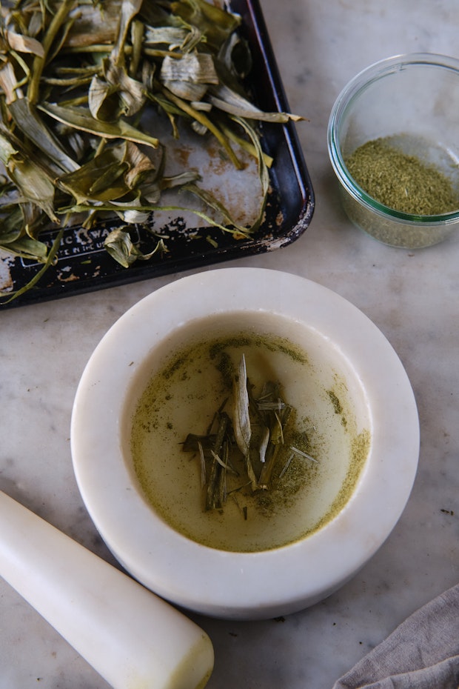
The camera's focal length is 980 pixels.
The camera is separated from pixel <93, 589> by 17 inches.
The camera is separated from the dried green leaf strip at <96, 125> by 20 inches.
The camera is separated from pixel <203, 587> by 16 inches.
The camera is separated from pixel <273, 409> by 19 inches.
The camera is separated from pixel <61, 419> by 20 inches.
